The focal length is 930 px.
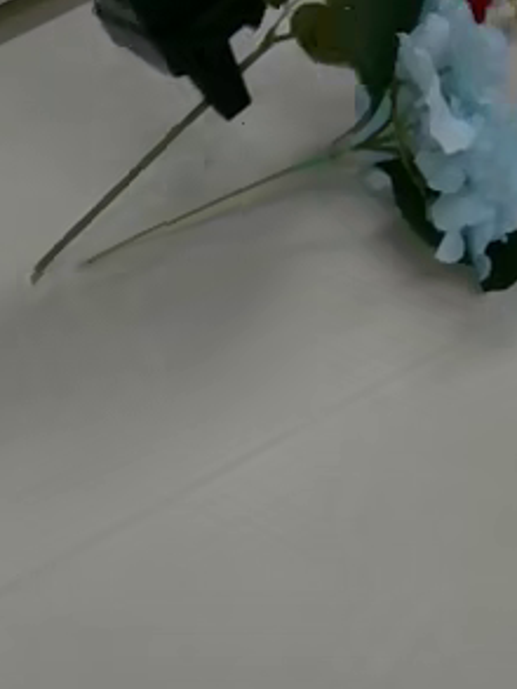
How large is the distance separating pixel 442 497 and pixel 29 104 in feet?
1.429

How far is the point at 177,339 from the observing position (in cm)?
55.3

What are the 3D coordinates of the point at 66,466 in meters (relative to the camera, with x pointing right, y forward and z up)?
(-0.107, 0.516, -0.069)

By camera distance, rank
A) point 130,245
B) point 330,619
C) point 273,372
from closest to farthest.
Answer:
1. point 330,619
2. point 273,372
3. point 130,245

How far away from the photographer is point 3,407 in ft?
1.792

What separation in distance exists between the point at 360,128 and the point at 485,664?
300 mm

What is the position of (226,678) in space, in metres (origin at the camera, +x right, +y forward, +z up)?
(-0.015, 0.432, -0.160)

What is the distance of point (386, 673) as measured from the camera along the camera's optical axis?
0.420m

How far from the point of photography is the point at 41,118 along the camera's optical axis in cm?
69.1

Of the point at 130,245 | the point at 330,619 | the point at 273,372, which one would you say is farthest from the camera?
the point at 130,245

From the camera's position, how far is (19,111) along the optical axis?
2.292 ft

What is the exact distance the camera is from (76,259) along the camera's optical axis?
60.5 cm

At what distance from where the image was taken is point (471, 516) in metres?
0.458

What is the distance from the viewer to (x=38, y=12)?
0.765m

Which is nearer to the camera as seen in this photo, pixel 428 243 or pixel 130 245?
pixel 428 243

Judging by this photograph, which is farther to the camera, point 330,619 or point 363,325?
point 363,325

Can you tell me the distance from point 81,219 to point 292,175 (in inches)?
5.61

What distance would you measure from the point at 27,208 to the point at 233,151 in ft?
0.478

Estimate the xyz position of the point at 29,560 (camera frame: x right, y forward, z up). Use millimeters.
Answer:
(-122, 486, -116)

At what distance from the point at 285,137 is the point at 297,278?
0.122m

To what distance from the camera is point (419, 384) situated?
0.507 metres

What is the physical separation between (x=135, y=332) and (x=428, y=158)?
198 millimetres

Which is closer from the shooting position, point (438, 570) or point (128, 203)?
point (438, 570)
